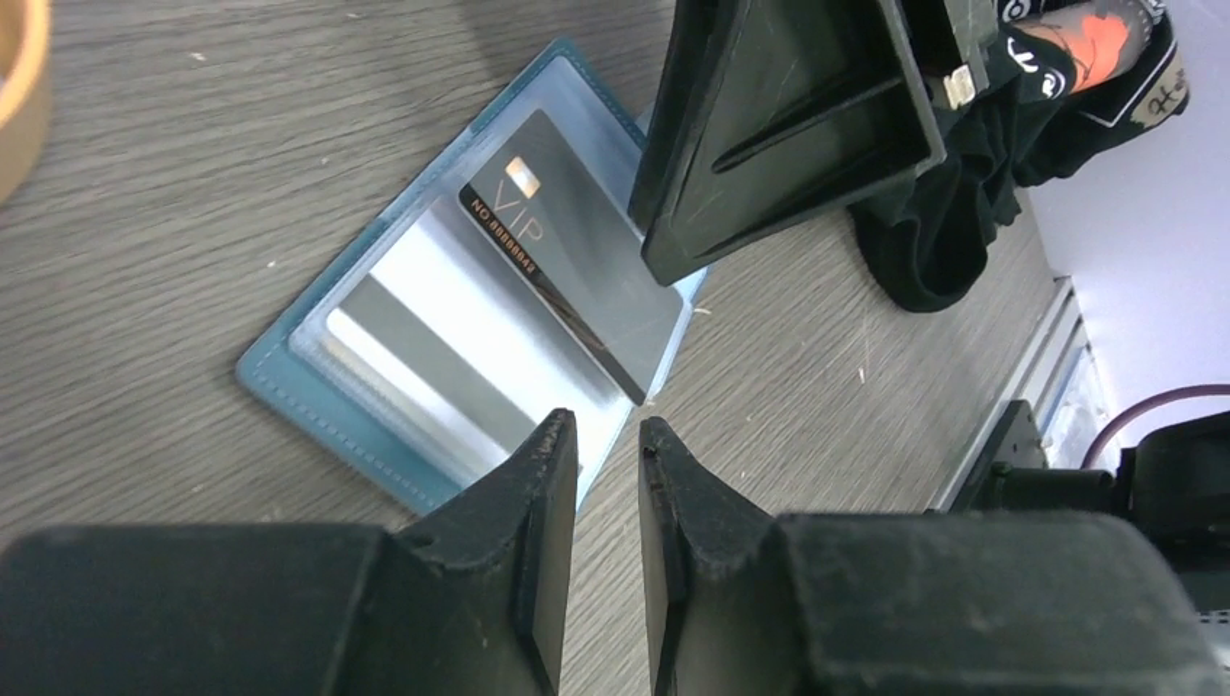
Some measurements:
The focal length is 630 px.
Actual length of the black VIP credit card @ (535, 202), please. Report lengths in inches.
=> 3.4 inches
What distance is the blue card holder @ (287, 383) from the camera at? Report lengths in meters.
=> 0.148 meters
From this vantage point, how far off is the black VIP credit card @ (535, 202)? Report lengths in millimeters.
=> 195 millimeters
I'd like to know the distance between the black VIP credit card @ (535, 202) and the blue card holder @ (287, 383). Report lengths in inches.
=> 3.5 inches
